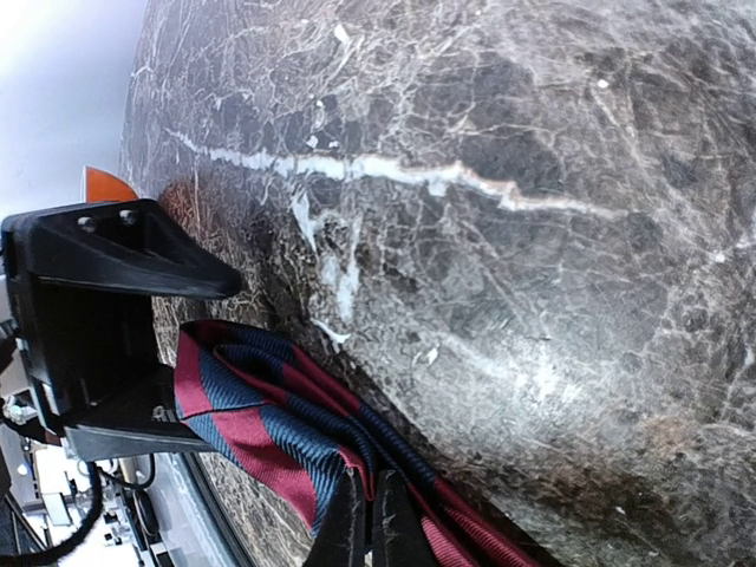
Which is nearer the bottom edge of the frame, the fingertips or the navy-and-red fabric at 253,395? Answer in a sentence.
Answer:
The fingertips are nearer the bottom of the frame than the navy-and-red fabric at 253,395.
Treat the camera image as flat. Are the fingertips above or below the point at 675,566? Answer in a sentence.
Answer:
The fingertips appear above the point at 675,566 in the camera image.
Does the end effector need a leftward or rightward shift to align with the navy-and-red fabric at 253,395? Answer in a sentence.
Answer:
The lateral correction needed for the navy-and-red fabric at 253,395 is to the left.
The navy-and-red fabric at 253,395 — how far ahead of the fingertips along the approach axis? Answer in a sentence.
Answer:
Only counting the approach direction, the navy-and-red fabric at 253,395 is forward of the fingertip plane by 1.8 cm.
